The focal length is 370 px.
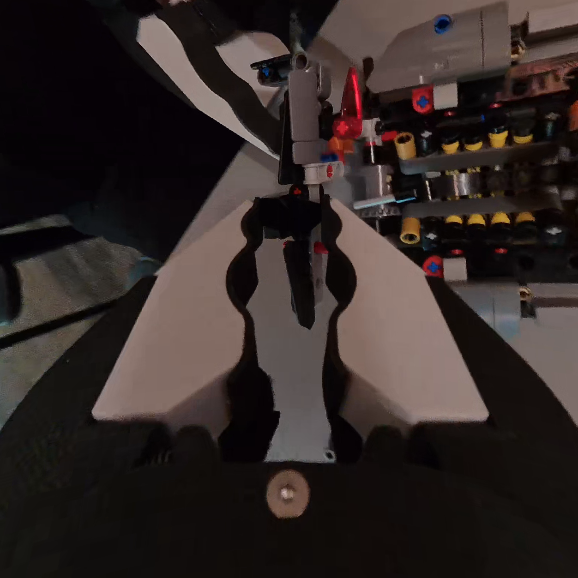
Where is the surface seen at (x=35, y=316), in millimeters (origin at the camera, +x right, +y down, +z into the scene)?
(-1094, 93, 1652)

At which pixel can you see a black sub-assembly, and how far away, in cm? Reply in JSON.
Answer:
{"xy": [298, 254], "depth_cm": 14.4}

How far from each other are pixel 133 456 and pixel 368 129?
13.0 centimetres

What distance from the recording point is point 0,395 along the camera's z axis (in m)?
1.937

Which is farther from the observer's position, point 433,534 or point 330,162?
point 330,162

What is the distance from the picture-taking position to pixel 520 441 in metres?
0.063

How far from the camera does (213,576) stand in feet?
0.157

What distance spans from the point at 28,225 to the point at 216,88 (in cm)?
113.5

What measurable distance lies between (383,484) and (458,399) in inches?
0.92

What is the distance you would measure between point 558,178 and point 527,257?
1.25 inches

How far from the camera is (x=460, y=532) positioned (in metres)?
0.051

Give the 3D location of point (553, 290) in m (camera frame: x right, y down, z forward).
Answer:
(0.115, -0.002, 0.162)

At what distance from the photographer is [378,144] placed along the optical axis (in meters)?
0.150

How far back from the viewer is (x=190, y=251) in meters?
0.101

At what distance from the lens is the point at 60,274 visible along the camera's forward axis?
151.6cm

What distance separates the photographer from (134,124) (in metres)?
0.320
